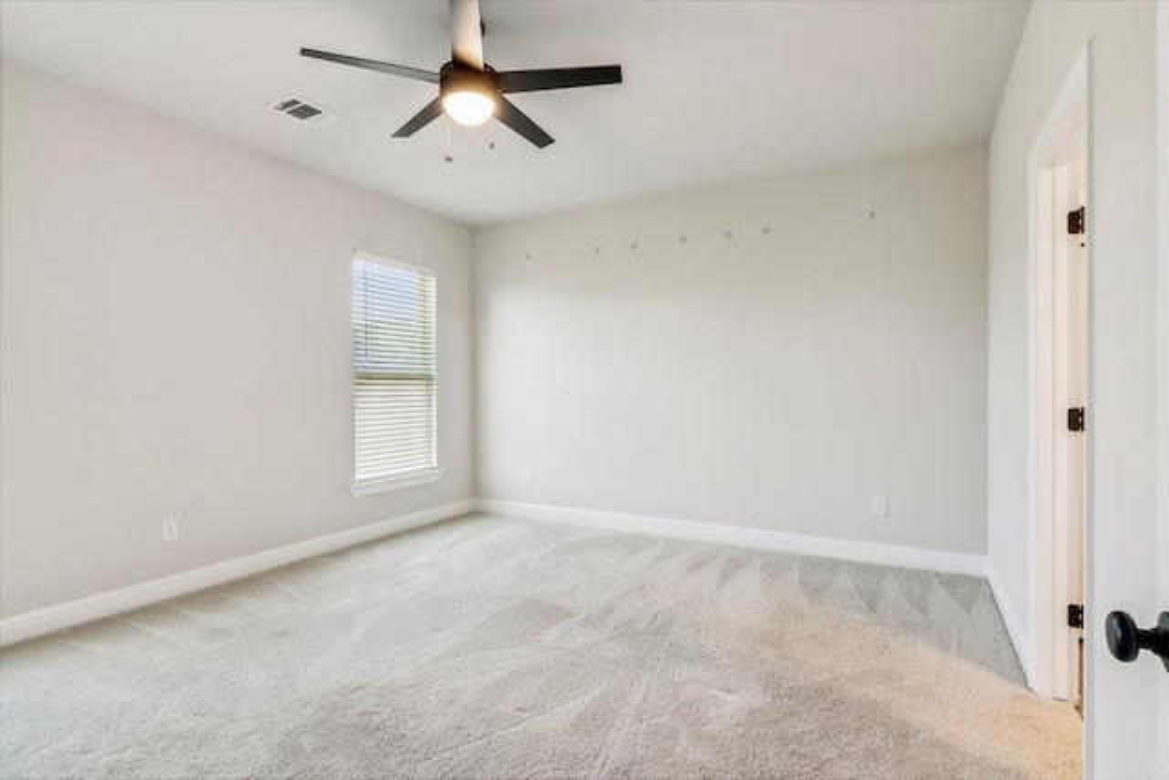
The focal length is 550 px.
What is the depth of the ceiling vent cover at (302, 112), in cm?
302.5
